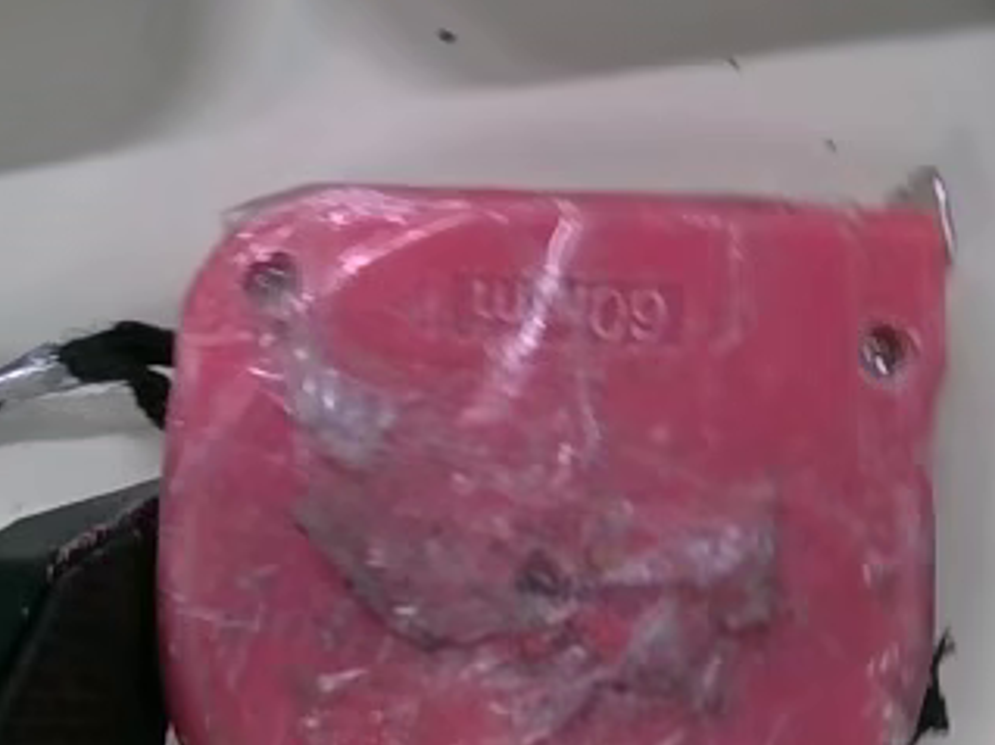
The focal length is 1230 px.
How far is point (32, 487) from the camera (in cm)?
10.6
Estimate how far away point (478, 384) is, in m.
0.084
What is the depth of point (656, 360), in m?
0.085
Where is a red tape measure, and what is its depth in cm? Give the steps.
Position in the image: (556, 556)
Endpoints: (163, 576), (931, 576)
Apparent size = 931 - 163 = 768 px
Actual size ≈ 5.3 cm
Distance = focal length * actual size / apparent size = 1230 * 5.3 / 768 = 8.5 cm
